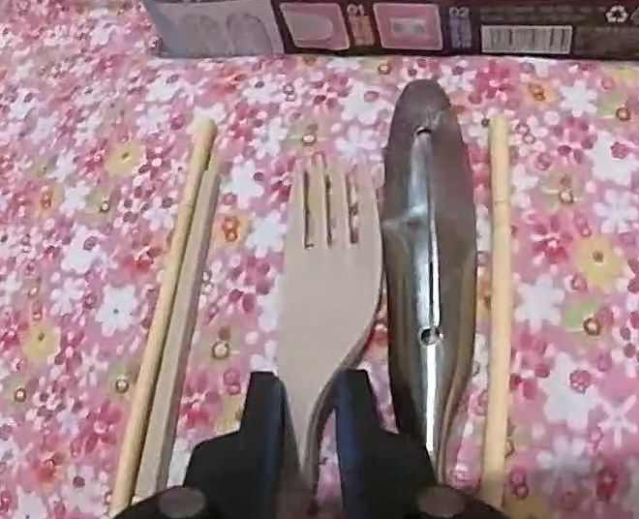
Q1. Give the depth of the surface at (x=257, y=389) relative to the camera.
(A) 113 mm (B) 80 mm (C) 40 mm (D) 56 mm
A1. A

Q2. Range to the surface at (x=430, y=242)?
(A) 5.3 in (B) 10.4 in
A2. A

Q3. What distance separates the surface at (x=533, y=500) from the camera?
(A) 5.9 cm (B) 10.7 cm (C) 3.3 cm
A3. B

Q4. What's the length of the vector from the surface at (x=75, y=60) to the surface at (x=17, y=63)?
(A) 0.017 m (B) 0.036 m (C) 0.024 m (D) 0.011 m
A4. B

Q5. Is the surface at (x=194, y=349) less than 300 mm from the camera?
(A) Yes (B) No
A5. A

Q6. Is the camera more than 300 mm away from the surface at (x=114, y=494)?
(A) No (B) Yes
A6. A

